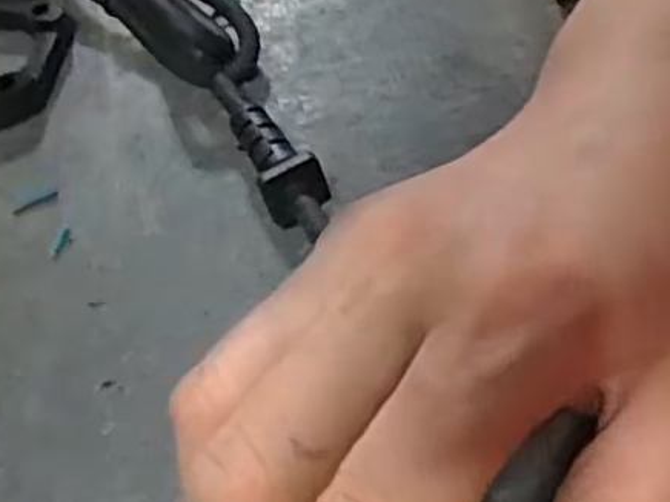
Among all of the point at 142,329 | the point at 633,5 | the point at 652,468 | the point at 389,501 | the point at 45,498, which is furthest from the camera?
the point at 142,329

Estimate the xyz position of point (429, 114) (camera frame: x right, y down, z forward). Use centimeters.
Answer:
(2.9, -4.1, 27.4)

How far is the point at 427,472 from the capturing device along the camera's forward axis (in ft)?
0.43

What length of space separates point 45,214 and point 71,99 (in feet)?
0.15

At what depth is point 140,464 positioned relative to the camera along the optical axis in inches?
8.60

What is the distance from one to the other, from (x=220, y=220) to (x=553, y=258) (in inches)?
5.36

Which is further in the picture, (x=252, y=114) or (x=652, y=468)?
(x=252, y=114)

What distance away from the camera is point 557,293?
0.14 metres

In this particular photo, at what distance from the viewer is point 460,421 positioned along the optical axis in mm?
133

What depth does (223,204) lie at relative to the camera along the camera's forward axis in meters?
0.26

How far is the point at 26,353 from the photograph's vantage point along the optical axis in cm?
24.5

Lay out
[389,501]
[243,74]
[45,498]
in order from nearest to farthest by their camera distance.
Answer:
[389,501] < [45,498] < [243,74]

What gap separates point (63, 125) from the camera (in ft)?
0.95

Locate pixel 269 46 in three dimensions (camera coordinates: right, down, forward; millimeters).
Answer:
(-21, -67, 299)

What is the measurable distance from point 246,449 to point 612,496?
6.2 centimetres

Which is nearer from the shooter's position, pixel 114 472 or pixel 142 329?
pixel 114 472

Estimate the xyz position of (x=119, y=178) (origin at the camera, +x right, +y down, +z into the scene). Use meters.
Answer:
(-0.063, -0.022, 0.276)

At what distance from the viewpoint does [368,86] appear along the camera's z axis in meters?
0.28

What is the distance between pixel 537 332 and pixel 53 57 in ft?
0.72

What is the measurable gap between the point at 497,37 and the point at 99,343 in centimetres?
15.5

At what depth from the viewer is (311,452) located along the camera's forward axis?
14.3cm

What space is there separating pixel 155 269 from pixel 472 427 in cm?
14.1

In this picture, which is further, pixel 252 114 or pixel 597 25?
pixel 252 114
